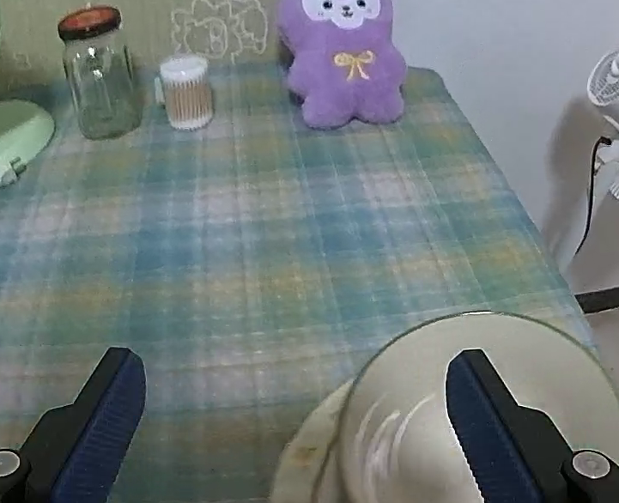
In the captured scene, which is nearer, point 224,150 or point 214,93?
point 224,150

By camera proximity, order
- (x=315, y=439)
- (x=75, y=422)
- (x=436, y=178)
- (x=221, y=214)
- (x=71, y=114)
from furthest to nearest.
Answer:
(x=71, y=114)
(x=436, y=178)
(x=221, y=214)
(x=315, y=439)
(x=75, y=422)

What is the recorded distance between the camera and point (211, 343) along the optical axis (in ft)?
1.263

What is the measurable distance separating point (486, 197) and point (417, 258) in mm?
118

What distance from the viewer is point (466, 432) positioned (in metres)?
0.105

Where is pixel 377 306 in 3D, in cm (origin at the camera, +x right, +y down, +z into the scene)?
(5.3, 4.4, 41.2)

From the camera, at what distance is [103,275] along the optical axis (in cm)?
42.9

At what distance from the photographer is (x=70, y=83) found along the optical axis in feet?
1.681

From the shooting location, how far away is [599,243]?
3.577 feet

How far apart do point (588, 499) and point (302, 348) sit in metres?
0.320

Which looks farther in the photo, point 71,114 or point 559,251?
point 559,251

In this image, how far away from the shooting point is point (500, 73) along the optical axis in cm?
73.8

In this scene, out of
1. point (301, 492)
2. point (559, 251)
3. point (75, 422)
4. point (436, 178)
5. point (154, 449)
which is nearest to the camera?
point (75, 422)

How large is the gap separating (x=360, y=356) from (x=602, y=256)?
3.293 ft

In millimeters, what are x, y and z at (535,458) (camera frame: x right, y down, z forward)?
(38, 36, 80)

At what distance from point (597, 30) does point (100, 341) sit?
808 millimetres

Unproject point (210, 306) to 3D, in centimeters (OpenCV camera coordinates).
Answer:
(-7.7, 4.3, 41.0)

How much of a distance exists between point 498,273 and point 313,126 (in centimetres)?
26.6

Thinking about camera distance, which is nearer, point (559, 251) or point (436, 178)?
point (436, 178)

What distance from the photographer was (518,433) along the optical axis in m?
0.086

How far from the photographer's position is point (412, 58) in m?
0.705

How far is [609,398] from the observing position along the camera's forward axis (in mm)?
200

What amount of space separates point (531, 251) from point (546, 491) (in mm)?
420
